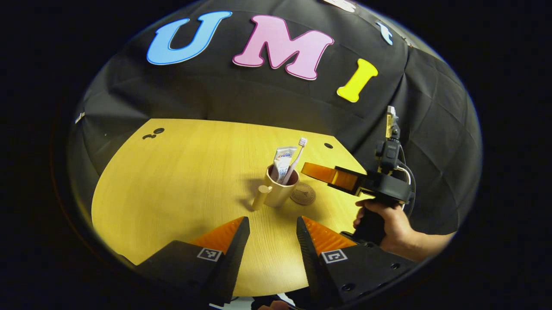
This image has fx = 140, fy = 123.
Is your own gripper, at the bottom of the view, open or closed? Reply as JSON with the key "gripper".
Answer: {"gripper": "open"}
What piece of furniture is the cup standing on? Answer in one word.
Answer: Table
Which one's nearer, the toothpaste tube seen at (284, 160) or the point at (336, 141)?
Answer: toothpaste tube seen at (284, 160)
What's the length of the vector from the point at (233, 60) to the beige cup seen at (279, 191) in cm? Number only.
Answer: 52.2
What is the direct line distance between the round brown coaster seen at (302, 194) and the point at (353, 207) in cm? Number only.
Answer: 19.7
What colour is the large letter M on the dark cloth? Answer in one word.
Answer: Pink
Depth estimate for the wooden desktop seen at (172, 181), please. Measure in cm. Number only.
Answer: 29.5
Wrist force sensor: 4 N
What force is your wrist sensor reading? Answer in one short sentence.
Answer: My wrist force sensor reads 4 N.
